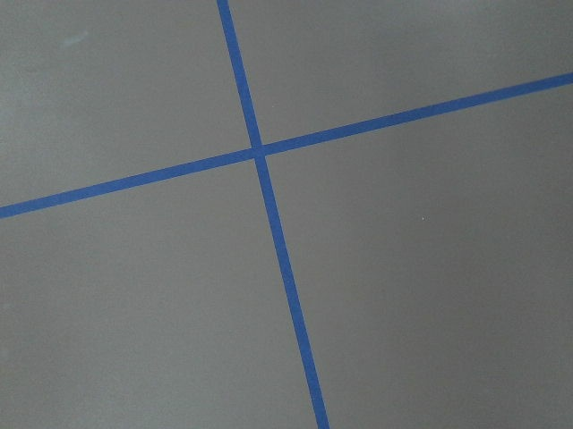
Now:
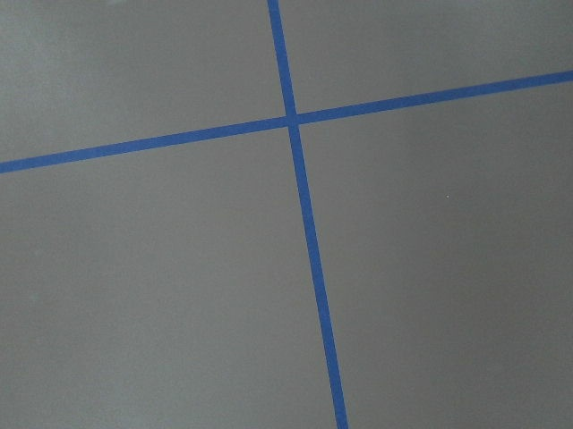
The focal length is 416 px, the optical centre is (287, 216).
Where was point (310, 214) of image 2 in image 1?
[283, 246]
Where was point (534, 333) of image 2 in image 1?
[519, 349]
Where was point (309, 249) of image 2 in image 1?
[285, 282]
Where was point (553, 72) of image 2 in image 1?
[518, 84]
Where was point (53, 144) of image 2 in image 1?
[15, 194]
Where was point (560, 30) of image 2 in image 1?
[522, 41]
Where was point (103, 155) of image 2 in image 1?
[67, 201]
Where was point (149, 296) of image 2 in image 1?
[125, 342]
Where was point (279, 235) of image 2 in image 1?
[254, 270]
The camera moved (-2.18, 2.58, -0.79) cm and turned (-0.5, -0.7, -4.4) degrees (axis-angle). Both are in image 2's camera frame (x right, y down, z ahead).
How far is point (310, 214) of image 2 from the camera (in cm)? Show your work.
Match in image 1: (283, 246)
Lens distortion: small
With the camera's turn undone = (283, 246) rotated by (0.5, 0.7, 4.4) degrees = (286, 242)
Shift in y = 242 − 214 = 28 px
Pixels from centre = 242 − 216 = 26 px
Depth = (focal length × move down − pixels from centre × move ahead) ÷ shift = (416 × 2.58 − 26 × (-0.79)) ÷ 28 = (1073.28 − (-20.54)) ÷ 28 = 1093.82 ÷ 28 = 39.1 cm
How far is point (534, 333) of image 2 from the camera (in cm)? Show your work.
Match in image 1: (519, 349)
Lens distortion: small
With the camera's turn undone = (519, 349) rotated by (0.5, 0.7, 4.4) degrees = (514, 364)
Shift in y = 364 − 333 = 31 px
Pixels from centre = 364 − 216 = 148 px
Depth = (focal length × move down − pixels from centre × move ahead) ÷ shift = (416 × 2.58 − 148 × (-0.79)) ÷ 31 = (1073.28 − (-116.92)) ÷ 31 = 1190.2 ÷ 31 = 38.4 cm
